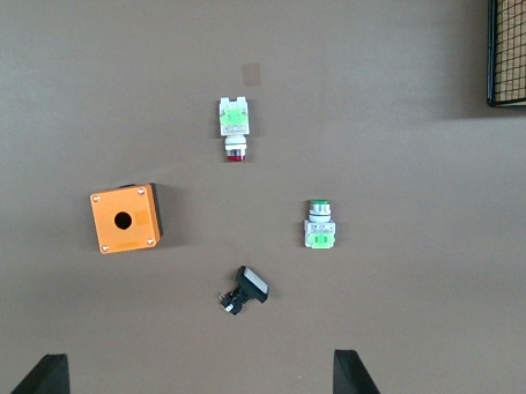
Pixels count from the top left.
Robot, how far forward along the gripper's pointing direction is the orange box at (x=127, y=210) from your fingertips, in cm? Number only.
39.8
Which way should you move, and how far in each direction, so you point directly at the orange box, in cm?
left: 12.1, up: 0.6
